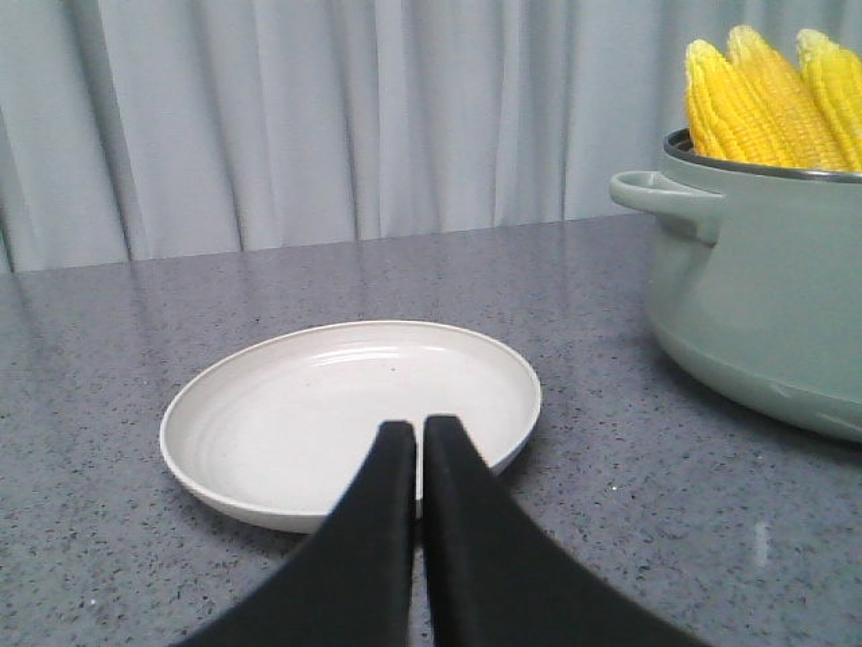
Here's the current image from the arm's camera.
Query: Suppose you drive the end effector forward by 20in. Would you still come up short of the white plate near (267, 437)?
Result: No
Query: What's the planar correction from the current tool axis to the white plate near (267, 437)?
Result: Left 3.0in, down 5.1in
